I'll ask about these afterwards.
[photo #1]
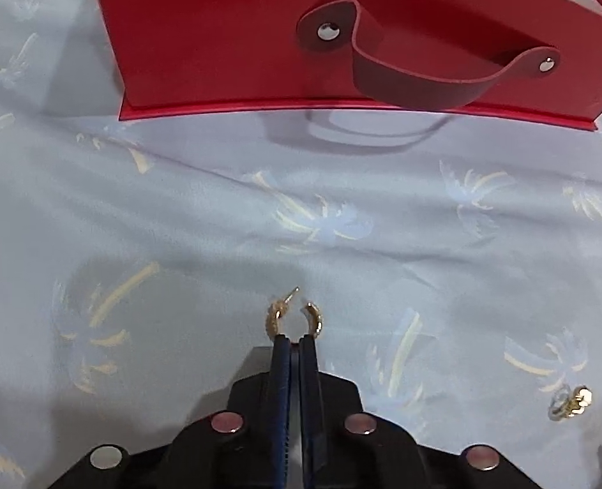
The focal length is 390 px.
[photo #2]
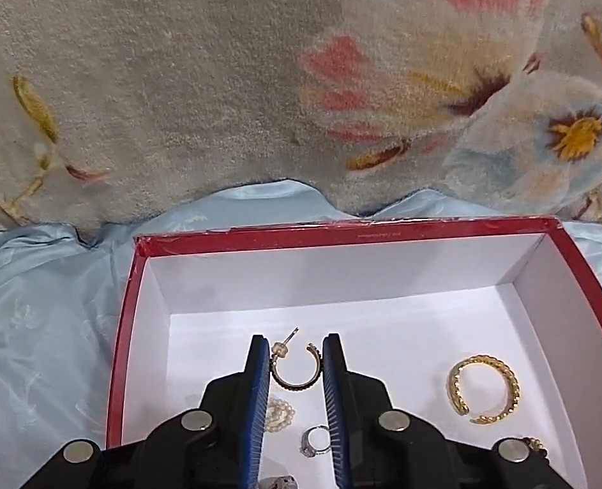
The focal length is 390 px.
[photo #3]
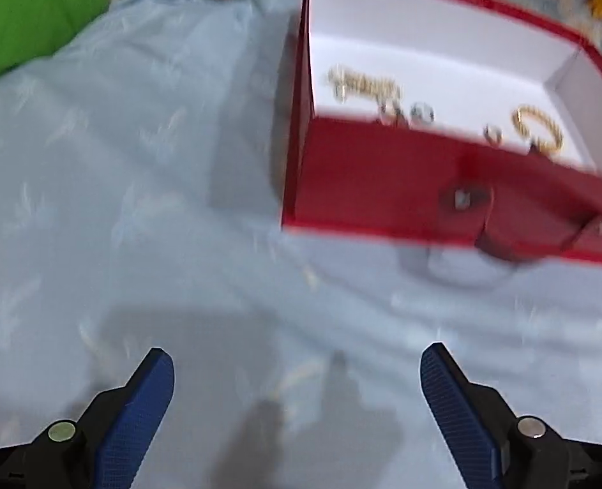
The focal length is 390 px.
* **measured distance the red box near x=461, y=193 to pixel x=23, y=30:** 467mm.
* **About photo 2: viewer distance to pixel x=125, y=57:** 235mm.
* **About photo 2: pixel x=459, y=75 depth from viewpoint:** 256mm.
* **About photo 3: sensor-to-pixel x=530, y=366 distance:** 206mm.
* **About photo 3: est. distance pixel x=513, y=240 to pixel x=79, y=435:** 272mm.
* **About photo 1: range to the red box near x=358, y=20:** 129mm.
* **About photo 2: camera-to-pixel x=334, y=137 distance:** 307mm.
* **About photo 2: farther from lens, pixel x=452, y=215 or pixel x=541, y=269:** Pixel x=452, y=215.
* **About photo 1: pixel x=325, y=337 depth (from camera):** 135mm.
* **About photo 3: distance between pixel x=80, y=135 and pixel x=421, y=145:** 248mm.
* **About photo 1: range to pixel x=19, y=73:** 190mm.
